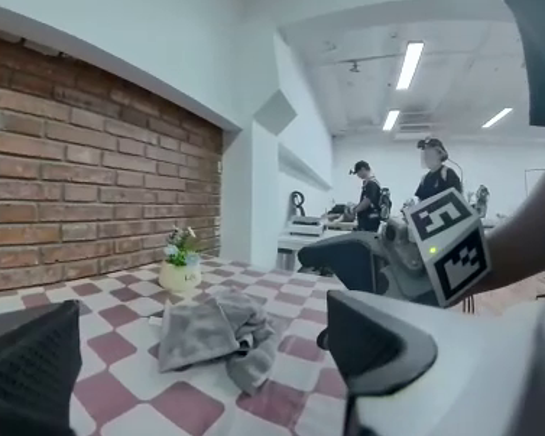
In this photo, of point (152, 124) and point (214, 341), the one closer to the camera is point (214, 341).
From the camera's viewpoint, the closer of point (247, 93) and point (406, 192) is point (247, 93).
As far as I can tell, point (260, 140) is 122 centimetres from the camera.
The camera's distance to point (233, 223) comes out to 119 centimetres.
Point (344, 71) has a depth from the camera of 300 centimetres.
